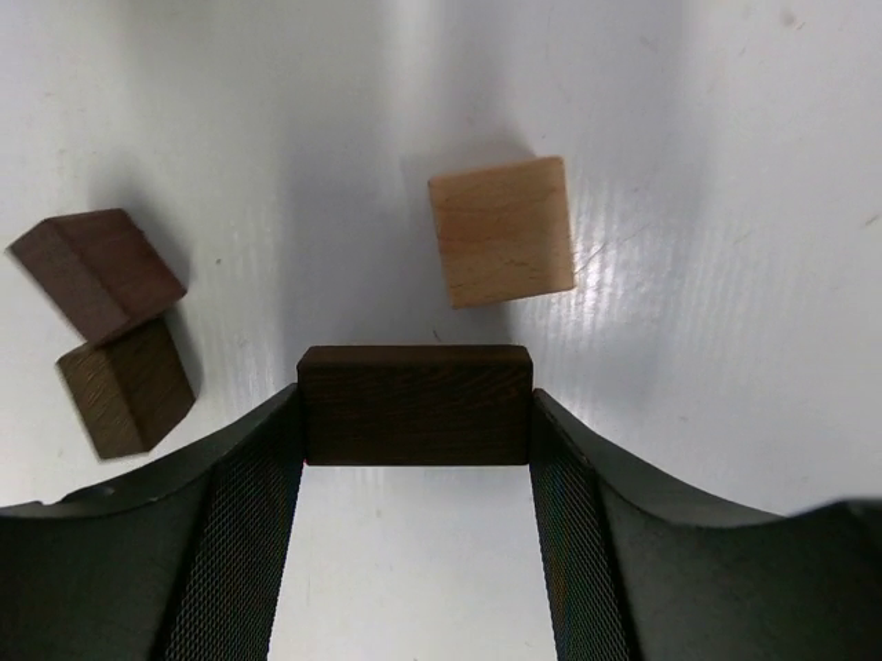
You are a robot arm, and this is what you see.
Prompt: If x runs from the photo's left edge rightward, is the wide mid-brown wood block @ <381, 405>'s x minus the dark brown block @ <127, 384>'s x positive?
Response: yes

Prompt: Say the dark brown block @ <127, 384> is blown rightward. Does it drift toward the edge or the middle of the image?
Response: the middle

